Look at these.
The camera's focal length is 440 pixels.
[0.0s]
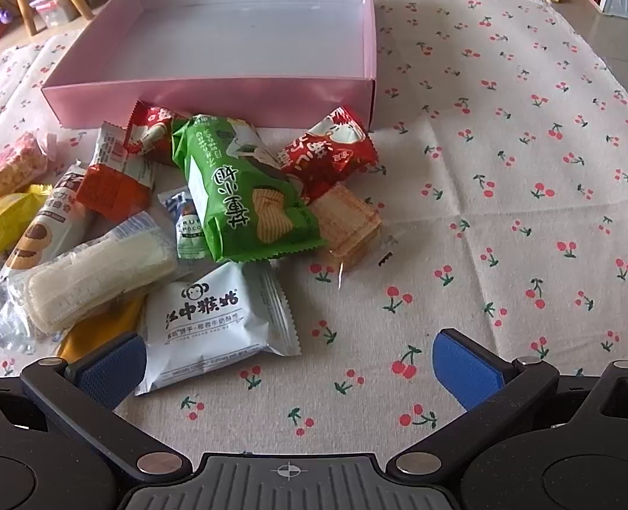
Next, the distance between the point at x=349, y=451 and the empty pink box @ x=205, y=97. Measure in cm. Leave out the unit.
22.9

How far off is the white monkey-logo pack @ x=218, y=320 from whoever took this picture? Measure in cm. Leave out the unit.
21.1

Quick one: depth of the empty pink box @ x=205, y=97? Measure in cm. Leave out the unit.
27.3

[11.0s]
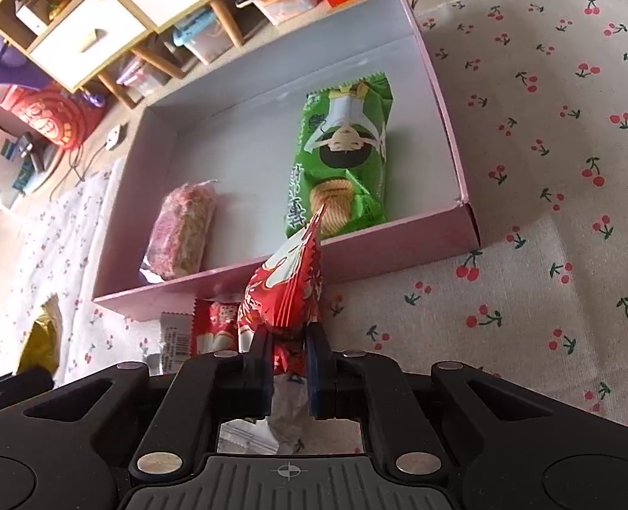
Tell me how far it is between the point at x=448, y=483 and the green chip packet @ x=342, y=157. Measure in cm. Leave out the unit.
19.0

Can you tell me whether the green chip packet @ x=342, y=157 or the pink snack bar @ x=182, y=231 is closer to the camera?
green chip packet

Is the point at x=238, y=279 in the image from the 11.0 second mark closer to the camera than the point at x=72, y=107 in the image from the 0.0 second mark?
yes

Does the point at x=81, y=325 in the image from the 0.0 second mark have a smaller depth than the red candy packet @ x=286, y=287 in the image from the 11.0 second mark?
no

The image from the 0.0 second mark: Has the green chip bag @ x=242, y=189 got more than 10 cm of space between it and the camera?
yes

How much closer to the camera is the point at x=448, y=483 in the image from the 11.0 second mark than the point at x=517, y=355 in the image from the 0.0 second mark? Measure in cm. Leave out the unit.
15.1

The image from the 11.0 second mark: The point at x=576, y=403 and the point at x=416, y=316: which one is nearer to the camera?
point at x=576, y=403

